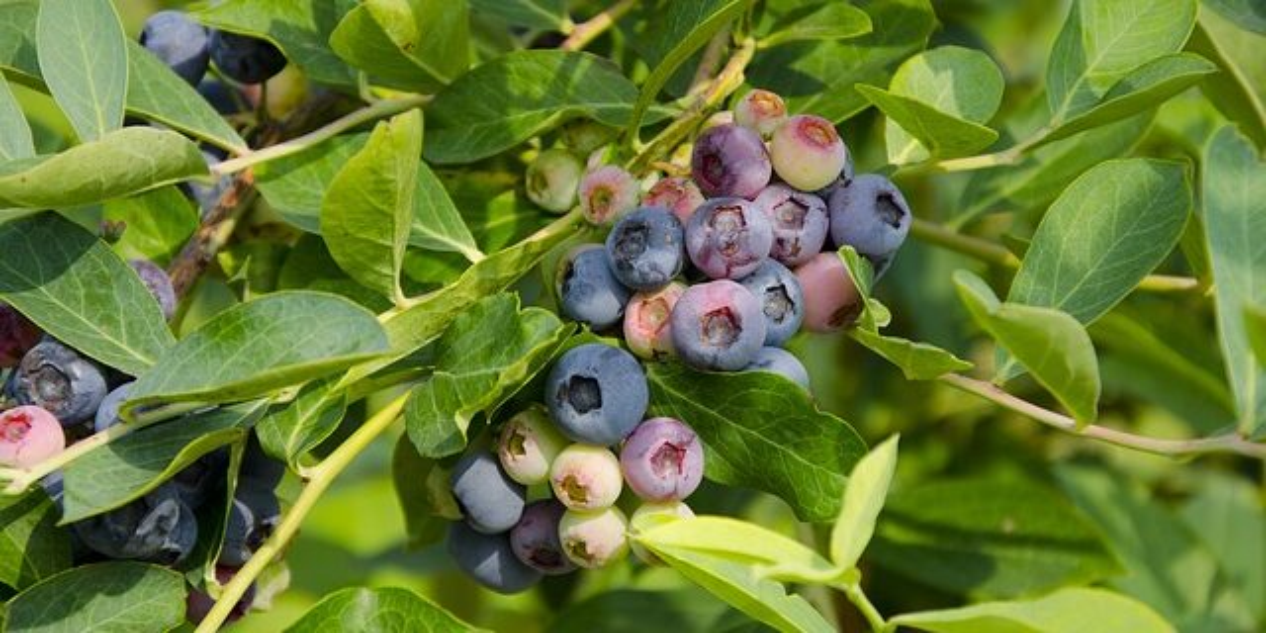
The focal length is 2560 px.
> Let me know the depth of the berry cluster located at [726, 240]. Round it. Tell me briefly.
Around 37cm.
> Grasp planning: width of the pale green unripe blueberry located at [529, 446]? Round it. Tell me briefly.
Best guess: 1cm.
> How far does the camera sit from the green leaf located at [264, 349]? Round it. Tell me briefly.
Its depth is about 35cm.
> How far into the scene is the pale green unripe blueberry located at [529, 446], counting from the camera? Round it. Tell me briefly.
It's 38cm away.
